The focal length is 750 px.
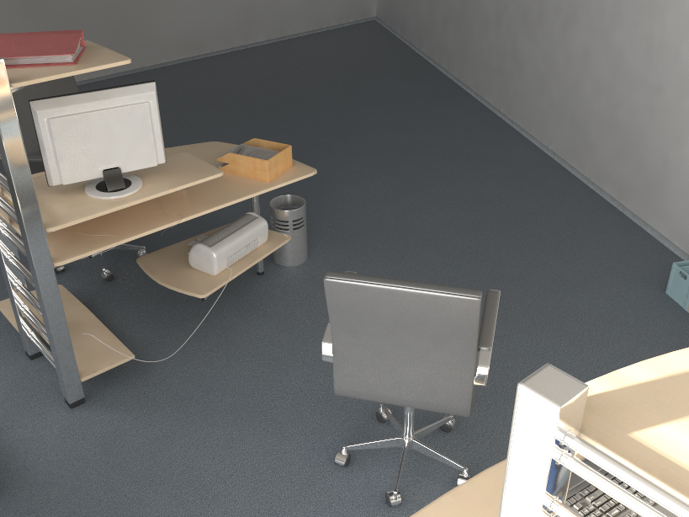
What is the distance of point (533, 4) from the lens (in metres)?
5.80

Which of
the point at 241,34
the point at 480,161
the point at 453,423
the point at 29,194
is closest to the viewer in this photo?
the point at 29,194

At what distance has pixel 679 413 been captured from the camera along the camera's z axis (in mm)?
1151

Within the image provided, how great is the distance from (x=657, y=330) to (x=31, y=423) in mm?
3048

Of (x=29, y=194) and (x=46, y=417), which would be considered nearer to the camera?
(x=29, y=194)

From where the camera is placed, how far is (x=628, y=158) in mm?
4882

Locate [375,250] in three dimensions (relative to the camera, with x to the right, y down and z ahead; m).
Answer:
(0.19, -0.05, 4.55)

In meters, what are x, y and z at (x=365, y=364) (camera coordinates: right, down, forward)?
(0.07, 0.36, 2.56)

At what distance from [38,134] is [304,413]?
5.35ft

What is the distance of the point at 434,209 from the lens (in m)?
5.03

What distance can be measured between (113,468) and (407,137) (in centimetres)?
392

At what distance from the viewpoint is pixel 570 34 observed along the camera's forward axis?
5.35m

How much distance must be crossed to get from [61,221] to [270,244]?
130 cm

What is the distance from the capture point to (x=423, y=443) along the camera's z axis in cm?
299

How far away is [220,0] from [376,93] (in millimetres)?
2323

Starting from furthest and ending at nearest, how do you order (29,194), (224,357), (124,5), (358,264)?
(124,5), (358,264), (224,357), (29,194)

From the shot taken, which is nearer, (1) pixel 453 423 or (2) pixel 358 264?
(1) pixel 453 423

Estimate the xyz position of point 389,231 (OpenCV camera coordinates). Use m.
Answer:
(0.29, -0.17, 4.76)

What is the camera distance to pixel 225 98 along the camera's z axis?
7.08m

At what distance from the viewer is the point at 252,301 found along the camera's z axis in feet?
13.4

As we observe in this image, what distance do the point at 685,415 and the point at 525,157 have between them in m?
4.82

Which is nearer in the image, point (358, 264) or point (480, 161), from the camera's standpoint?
point (358, 264)

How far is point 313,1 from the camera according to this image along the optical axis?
9043mm
